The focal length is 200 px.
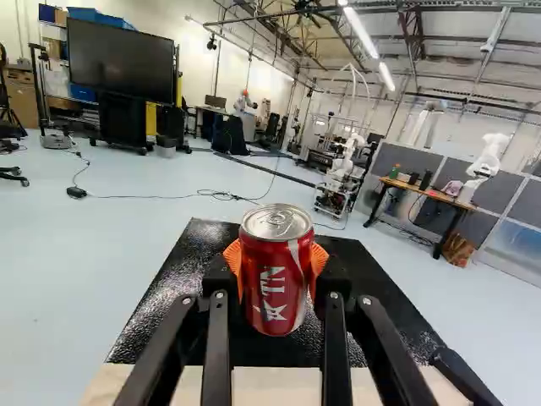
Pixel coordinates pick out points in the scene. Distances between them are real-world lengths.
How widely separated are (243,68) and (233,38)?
0.834m

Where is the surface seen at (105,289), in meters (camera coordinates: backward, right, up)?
(-1.132, -0.986, -0.438)

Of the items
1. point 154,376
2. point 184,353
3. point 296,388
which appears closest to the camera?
point 154,376

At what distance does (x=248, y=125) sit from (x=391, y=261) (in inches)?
274.30

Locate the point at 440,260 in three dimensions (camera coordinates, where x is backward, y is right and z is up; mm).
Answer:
(-2481, 1987, -599)

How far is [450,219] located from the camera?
2.779 metres

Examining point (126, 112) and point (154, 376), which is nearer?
point (154, 376)

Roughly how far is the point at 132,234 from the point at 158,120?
3666 mm

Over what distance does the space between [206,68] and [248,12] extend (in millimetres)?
1931

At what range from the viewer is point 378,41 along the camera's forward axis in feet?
18.791

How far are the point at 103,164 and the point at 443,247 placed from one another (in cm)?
485.1

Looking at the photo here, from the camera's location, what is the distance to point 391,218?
3.221 m

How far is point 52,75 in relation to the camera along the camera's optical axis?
347.1 cm

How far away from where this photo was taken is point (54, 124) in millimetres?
3449

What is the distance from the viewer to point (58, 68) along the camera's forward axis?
345.3cm

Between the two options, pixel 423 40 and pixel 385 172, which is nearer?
pixel 385 172

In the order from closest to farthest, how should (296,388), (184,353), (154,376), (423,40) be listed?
(154,376)
(184,353)
(296,388)
(423,40)

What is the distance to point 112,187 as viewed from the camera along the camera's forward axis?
7.545ft

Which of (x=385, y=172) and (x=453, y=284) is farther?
(x=385, y=172)

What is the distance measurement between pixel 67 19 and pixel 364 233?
503.8cm

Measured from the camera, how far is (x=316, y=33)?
613.6 cm

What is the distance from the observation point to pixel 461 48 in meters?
5.119

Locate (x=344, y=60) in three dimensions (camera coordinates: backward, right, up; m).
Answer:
(-6.980, 2.259, 5.267)
